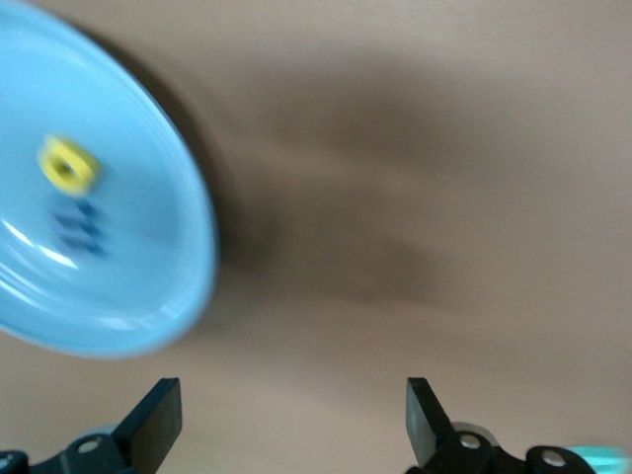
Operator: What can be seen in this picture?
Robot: a plate with small objects on it, gripper fingers, a plain surface and part of a teal object
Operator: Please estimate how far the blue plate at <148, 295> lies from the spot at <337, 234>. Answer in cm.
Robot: 12.4
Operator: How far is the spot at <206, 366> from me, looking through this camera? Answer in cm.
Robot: 27.4
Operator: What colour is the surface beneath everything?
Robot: The surface is a beige or light brown colour.
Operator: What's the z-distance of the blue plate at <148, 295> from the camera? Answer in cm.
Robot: 23.7
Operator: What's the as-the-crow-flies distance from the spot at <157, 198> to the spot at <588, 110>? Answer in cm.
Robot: 21.5
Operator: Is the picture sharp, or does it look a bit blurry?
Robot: a bit blurry
